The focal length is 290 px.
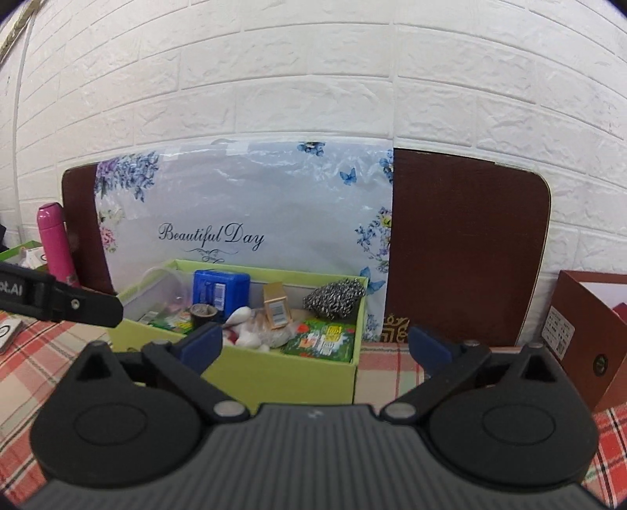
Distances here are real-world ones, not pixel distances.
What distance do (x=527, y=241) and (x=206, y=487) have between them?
1.291ft

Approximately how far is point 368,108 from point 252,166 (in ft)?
0.518

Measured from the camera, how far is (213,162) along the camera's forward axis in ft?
1.152

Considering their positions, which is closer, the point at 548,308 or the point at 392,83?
the point at 392,83

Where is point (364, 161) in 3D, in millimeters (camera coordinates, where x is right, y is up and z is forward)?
(57, 104, 315)

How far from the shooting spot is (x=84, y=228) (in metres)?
0.450

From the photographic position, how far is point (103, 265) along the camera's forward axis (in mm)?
460

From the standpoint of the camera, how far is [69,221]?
1.524ft

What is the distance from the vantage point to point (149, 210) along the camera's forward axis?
392 mm

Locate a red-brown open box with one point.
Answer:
[584,329]

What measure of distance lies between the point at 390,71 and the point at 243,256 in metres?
0.305

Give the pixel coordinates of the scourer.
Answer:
[333, 297]

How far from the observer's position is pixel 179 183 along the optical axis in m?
0.369

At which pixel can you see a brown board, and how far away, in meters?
[466, 251], 0.319 meters

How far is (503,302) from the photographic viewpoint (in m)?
0.325

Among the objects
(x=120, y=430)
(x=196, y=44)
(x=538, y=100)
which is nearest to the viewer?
(x=120, y=430)

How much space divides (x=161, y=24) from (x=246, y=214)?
369mm

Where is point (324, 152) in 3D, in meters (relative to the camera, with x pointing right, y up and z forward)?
(0.012, 0.117, 0.322)

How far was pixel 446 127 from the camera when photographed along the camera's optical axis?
30.2 cm

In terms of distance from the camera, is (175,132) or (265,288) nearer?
(265,288)
